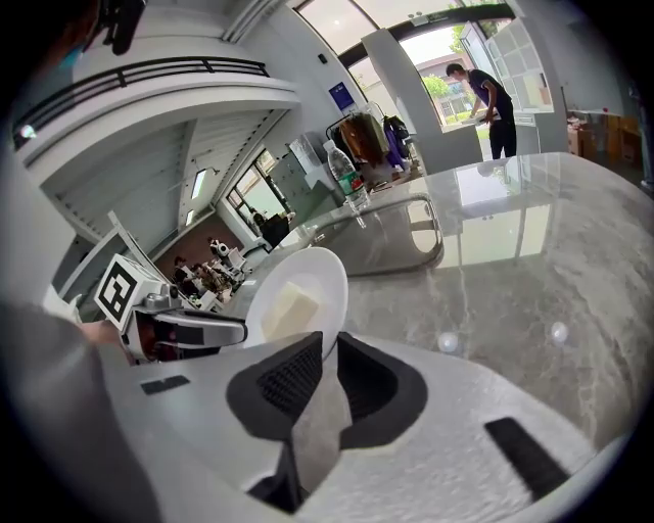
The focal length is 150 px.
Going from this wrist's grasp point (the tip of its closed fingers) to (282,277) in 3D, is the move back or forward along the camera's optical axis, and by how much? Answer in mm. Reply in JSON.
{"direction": "forward", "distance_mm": 87}

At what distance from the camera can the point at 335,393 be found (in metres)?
0.126

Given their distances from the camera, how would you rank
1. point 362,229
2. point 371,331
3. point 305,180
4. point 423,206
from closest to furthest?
1. point 371,331
2. point 423,206
3. point 362,229
4. point 305,180

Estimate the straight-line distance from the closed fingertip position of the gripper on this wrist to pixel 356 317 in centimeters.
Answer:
10.5

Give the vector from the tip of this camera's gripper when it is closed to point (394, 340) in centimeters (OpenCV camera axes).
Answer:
(7.8, 4.0, 4.0)

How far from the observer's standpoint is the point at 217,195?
4534mm

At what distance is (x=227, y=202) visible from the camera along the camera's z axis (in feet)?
14.986

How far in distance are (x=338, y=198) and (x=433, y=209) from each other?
2.817m

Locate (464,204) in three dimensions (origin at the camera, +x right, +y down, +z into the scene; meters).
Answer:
(0.265, -0.099, 0.238)

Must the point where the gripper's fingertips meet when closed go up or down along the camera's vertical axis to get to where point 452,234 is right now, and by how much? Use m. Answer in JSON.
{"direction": "up", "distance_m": 0.086}

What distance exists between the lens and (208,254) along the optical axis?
4267 millimetres

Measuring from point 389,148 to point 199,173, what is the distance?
3502 millimetres

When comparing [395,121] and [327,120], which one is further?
[327,120]

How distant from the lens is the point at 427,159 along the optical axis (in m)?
1.206

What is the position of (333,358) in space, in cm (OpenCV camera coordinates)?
(0.5, 12.1, 16.1)

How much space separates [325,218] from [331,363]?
550 mm

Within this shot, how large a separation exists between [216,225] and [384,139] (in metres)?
5.406

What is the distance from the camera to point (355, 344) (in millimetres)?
79

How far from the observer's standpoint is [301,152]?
106.13 inches

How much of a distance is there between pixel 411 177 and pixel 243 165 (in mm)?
4421

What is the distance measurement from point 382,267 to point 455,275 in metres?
0.107

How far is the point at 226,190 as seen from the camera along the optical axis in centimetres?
445.7

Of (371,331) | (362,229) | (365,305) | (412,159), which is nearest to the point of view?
(371,331)

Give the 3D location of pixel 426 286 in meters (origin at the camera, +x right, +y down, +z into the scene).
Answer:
(0.122, 0.040, 0.174)

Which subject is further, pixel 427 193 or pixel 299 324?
pixel 427 193

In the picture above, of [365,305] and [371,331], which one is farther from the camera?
[365,305]

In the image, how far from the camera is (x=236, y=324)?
6.18 inches
